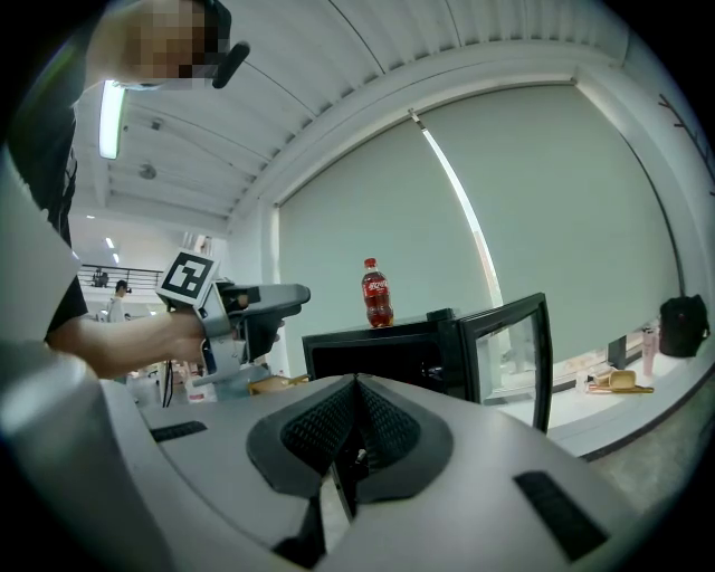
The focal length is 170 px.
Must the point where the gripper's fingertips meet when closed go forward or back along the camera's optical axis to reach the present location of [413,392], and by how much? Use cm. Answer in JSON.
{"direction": "back", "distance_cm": 2.6}

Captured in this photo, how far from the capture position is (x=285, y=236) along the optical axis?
68.56 inches

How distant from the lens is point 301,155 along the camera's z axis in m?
1.426

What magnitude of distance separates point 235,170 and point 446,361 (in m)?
2.556

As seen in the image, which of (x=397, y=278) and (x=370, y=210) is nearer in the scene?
(x=397, y=278)

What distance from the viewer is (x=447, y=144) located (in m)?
0.918

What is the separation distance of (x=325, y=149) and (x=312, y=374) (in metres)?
1.850

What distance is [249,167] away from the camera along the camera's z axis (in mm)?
1563

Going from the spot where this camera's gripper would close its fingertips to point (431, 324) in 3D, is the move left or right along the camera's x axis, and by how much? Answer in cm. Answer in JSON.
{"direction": "right", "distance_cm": 13.1}

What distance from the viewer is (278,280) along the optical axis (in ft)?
5.657

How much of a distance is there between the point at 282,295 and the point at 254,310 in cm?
3.9

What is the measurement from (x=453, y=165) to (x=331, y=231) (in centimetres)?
105.4

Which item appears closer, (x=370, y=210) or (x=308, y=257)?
(x=370, y=210)

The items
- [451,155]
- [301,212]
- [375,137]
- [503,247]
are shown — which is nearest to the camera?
[503,247]

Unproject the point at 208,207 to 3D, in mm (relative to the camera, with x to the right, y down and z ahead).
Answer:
(-2216, -1192, 1893)

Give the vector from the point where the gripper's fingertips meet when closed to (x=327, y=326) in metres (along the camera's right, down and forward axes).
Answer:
(-0.231, 0.270, 1.234)

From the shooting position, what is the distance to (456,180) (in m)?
0.898

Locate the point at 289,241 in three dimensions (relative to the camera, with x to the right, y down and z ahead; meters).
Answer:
(-0.713, -0.480, 1.690)

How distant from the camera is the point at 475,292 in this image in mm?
837

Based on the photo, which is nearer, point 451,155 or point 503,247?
point 503,247

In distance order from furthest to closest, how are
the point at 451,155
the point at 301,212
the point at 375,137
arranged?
the point at 301,212 → the point at 375,137 → the point at 451,155

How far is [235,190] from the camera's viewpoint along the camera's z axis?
71.80 inches

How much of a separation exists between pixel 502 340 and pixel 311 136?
88.28 inches

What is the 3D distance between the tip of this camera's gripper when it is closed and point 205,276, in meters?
0.184

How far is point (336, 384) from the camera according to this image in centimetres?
9.5

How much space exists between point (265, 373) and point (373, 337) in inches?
58.44

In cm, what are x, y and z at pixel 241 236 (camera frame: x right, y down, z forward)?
(-158.0, -69.8, 200.6)
